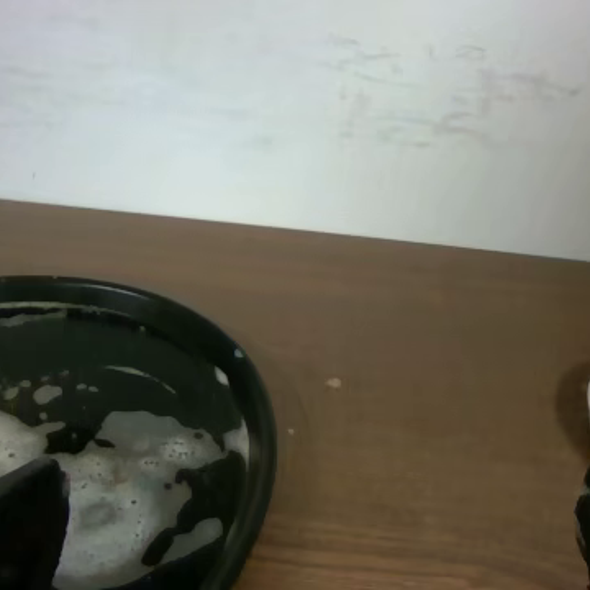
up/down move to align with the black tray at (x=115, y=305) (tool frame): down: 12 centimetres
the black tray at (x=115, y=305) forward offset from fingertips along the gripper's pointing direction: 31 centimetres
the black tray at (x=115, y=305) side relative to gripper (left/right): left
